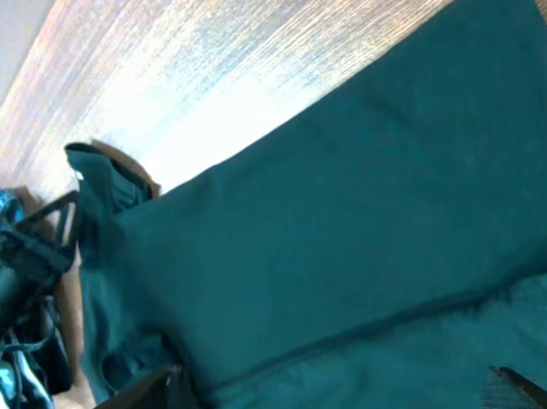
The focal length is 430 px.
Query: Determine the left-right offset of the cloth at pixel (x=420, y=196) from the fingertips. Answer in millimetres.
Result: I'd say 52 mm to the right.
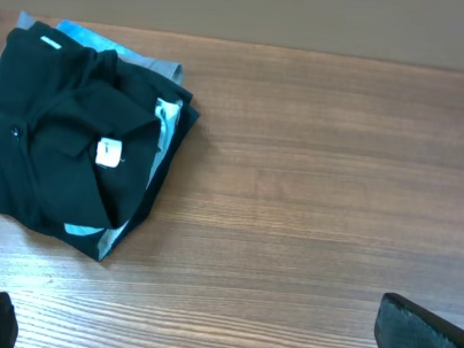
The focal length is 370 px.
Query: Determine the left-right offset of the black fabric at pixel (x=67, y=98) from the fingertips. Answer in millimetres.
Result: I'd say 141 mm to the left.
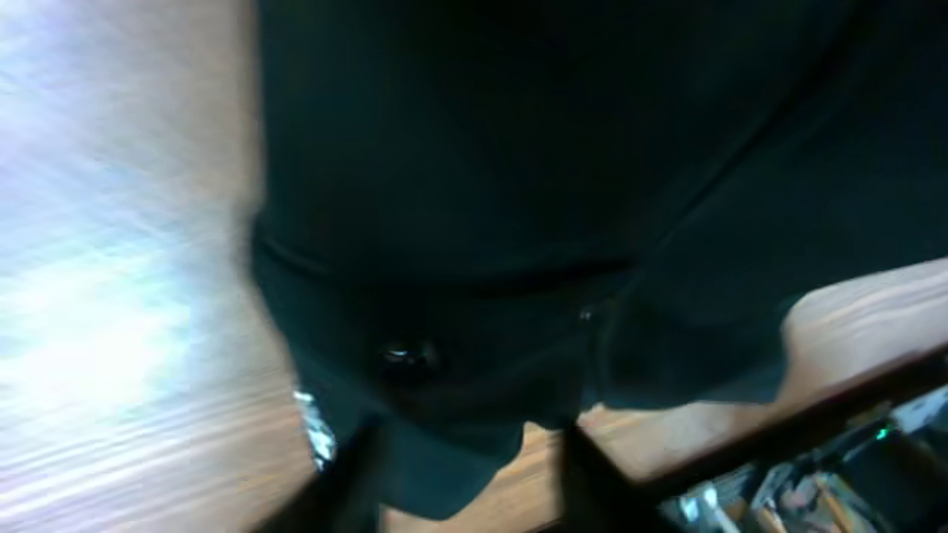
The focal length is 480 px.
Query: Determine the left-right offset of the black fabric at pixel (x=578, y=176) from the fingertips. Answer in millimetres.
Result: I'd say 34 mm to the right.
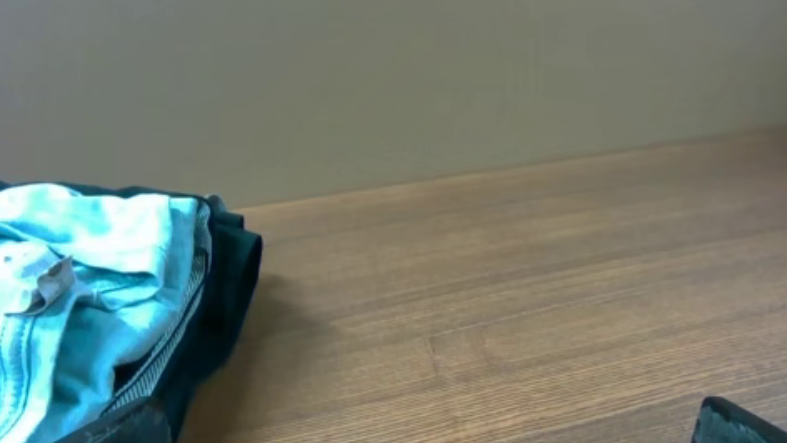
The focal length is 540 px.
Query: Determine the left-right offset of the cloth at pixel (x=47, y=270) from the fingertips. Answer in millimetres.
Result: I'd say 159 mm to the left.
